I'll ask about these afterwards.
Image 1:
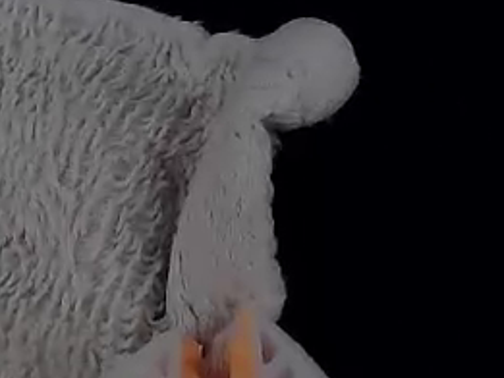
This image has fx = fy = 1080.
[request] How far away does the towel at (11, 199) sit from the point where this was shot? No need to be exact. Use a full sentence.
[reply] The camera sees the towel at (11, 199) at a depth of 13 cm.
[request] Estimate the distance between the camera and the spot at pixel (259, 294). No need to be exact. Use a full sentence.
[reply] In this image, the depth of the spot at pixel (259, 294) is roughly 12 cm.
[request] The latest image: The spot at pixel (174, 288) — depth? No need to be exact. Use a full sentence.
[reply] The spot at pixel (174, 288) sits 12 cm from the camera.
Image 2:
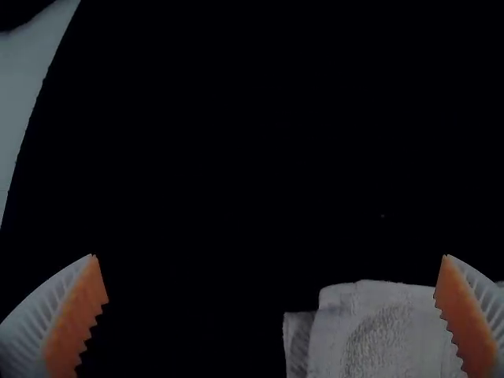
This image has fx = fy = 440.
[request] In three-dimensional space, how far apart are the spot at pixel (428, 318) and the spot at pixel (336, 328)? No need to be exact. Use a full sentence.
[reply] distance from the spot at pixel (428, 318) to the spot at pixel (336, 328) is roughly 5 cm
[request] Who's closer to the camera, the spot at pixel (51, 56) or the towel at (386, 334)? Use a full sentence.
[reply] Between the spot at pixel (51, 56) and the towel at (386, 334), the one that comes first in depth is the towel at (386, 334).
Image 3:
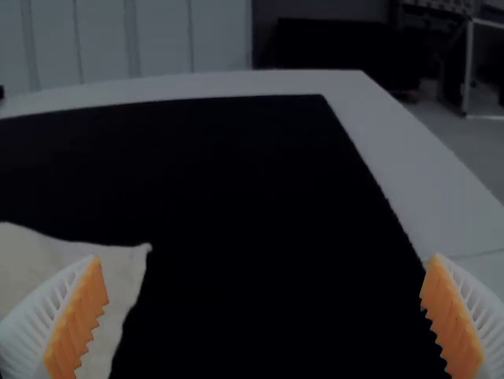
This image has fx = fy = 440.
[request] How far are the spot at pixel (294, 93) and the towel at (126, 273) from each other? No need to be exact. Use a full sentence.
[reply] Taking depth into account, the spot at pixel (294, 93) and the towel at (126, 273) are 62 cm apart.
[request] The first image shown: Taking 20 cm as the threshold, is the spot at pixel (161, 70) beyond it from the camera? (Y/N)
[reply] N
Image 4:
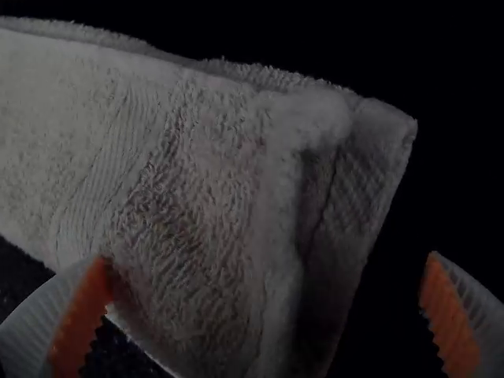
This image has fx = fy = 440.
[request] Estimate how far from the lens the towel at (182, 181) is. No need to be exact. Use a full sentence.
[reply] From the viewpoint of this photo, the towel at (182, 181) is 13 cm away.
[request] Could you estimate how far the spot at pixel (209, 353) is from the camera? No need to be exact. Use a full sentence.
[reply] The spot at pixel (209, 353) is at a depth of 12 cm.
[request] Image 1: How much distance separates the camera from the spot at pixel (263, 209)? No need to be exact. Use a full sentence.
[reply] From the lens, the spot at pixel (263, 209) is about 12 cm away.
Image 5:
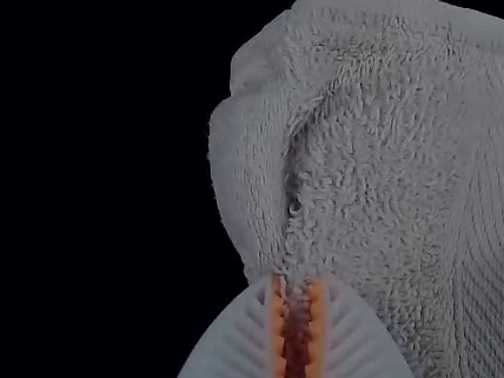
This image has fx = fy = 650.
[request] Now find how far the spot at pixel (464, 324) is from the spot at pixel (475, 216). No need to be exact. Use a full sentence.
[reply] The Euclidean distance from the spot at pixel (475, 216) to the spot at pixel (464, 324) measures 3 cm.
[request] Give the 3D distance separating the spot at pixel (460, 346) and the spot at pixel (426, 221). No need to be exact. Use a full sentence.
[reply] From the spot at pixel (460, 346) to the spot at pixel (426, 221) it is 3 cm.
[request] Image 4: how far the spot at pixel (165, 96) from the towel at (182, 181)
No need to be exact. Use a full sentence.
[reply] From the spot at pixel (165, 96) to the towel at (182, 181) it is 3 cm.
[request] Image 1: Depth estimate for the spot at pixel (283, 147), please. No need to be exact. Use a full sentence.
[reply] The spot at pixel (283, 147) is at a depth of 13 cm.
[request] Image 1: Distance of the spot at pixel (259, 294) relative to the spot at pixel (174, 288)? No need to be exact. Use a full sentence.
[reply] Measured point to point, the spot at pixel (174, 288) and the spot at pixel (259, 294) are 1 cm apart.
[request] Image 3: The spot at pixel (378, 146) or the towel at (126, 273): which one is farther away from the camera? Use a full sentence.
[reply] Between the spot at pixel (378, 146) and the towel at (126, 273), the greater distance from the camera belongs to the spot at pixel (378, 146).
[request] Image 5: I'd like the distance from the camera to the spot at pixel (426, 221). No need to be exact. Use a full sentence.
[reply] The estimated depth of the spot at pixel (426, 221) from the camera is 15 cm.
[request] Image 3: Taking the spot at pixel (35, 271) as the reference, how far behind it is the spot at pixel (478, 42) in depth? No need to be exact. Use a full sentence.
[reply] The camera's distance to the spot at pixel (478, 42) is greater than its distance to the spot at pixel (35, 271) by 348 cm.
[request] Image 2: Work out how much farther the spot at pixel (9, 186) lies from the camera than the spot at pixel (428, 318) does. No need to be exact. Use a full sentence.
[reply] From the camera, the spot at pixel (9, 186) is more distant than the spot at pixel (428, 318) by 15 cm.
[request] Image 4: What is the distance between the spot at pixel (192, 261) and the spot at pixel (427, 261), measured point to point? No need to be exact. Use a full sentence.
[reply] distance from the spot at pixel (192, 261) to the spot at pixel (427, 261) is roughly 7 cm
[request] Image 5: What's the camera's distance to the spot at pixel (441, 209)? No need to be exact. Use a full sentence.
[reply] The spot at pixel (441, 209) sits 15 cm from the camera.
